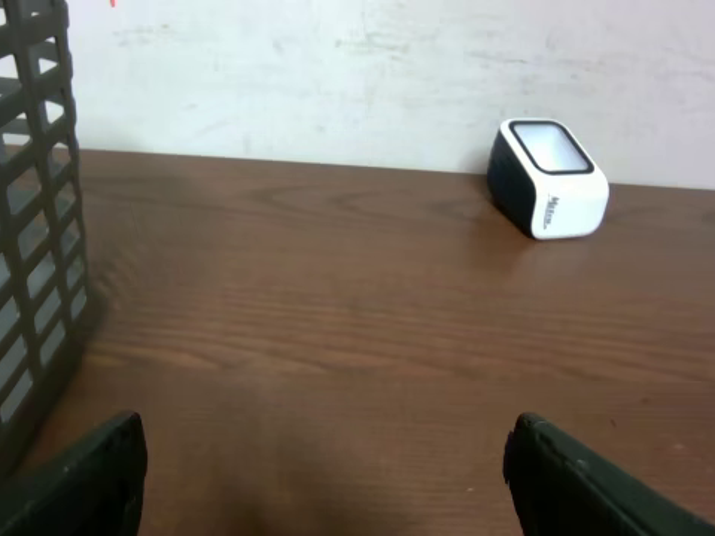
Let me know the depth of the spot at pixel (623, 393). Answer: 345 mm
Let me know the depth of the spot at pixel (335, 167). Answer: 609 mm
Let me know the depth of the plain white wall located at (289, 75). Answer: 553 mm
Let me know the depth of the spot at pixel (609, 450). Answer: 304 mm
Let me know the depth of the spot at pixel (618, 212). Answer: 588 mm
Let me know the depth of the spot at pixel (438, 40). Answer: 545 mm
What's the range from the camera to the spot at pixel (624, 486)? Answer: 68 mm
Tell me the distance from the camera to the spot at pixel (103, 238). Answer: 424 mm
